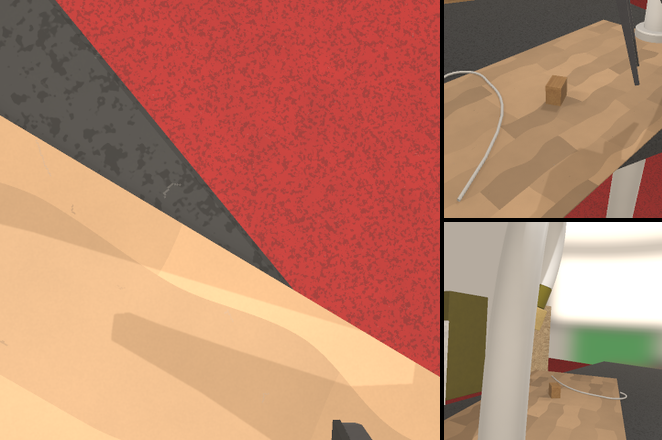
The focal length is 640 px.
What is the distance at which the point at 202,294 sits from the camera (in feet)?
0.58

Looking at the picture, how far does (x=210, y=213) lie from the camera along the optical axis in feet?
0.59

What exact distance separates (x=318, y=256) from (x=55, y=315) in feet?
2.52

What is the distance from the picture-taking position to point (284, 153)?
918mm

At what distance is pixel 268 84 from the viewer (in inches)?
36.30

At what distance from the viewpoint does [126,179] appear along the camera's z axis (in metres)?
0.18

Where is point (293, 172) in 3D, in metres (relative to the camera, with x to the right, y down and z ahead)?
(0.104, -0.067, 0.918)

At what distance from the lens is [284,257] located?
2.969ft

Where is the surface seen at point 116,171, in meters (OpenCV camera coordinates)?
(-0.029, -0.013, 0.177)

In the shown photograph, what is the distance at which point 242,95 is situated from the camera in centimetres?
91.3

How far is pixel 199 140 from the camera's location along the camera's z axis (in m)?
0.90

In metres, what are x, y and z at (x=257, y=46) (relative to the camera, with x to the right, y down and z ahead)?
(0.053, -0.248, 0.924)

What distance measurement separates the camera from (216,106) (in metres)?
0.90
